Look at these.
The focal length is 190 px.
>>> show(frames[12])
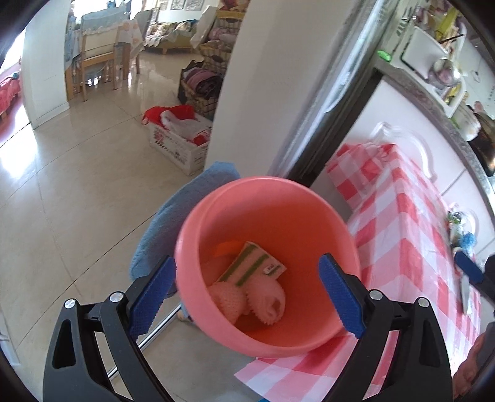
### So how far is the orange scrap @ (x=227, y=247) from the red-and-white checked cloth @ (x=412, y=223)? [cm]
Somewhere around 33.2 cm.

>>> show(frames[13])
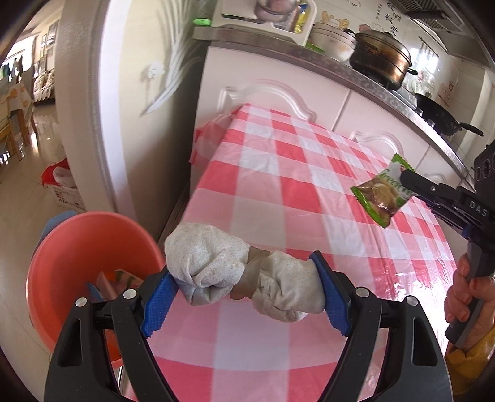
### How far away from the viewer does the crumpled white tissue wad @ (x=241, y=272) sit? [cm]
About 9.0 cm.

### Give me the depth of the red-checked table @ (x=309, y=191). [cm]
Approximately 25.0 cm.

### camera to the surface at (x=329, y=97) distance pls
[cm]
Approximately 43.1 cm.

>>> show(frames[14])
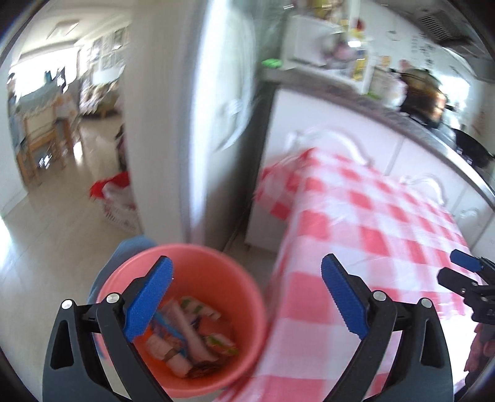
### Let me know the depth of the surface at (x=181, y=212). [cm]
The surface at (x=181, y=212) sits about 36.2 cm away.

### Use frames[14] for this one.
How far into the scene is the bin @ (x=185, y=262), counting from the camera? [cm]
Around 28.0 cm.

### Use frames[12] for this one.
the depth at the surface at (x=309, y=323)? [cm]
About 20.7 cm from the camera.

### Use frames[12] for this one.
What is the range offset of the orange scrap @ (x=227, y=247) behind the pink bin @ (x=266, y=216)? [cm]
Something like 7.2 cm.

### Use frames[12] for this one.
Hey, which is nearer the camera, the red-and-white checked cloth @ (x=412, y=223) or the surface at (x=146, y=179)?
The red-and-white checked cloth @ (x=412, y=223), by the look of it.

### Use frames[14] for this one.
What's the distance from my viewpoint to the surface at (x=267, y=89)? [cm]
Its depth is about 63.4 cm.

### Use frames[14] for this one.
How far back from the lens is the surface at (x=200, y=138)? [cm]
The surface at (x=200, y=138) sits about 29.0 cm away.

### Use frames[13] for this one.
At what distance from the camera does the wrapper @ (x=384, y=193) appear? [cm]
Looks like 15.6 cm.

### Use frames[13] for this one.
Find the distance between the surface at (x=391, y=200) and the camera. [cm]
About 15.2 cm.

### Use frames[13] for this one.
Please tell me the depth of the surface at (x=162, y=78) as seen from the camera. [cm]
The surface at (x=162, y=78) sits about 37.8 cm away.

